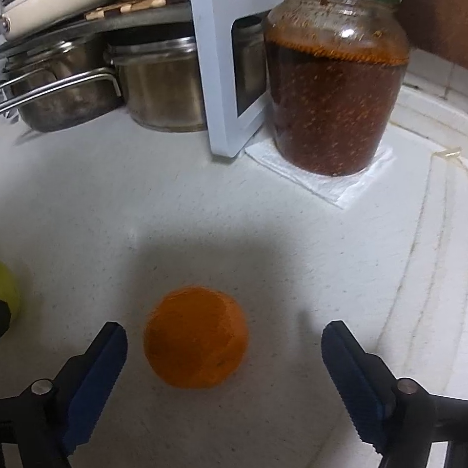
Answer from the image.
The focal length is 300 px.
> Grasp planning: width of the round orange at x=195, y=337?
Roughly 4.2 centimeters.
> distance from the round orange at x=195, y=337 to the jar at x=336, y=45?
I'd say 16.7 centimeters.
> Estimate how far from the lens the jar at x=336, y=45 is.
13.4 centimeters or so.
